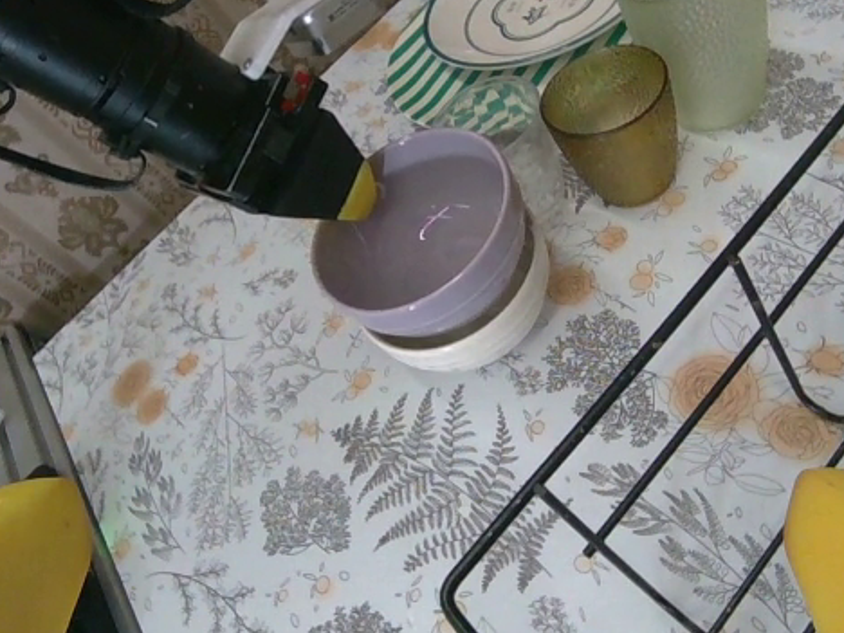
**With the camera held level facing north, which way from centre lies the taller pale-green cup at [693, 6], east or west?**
East.

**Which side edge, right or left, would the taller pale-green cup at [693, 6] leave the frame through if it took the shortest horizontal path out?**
Right.

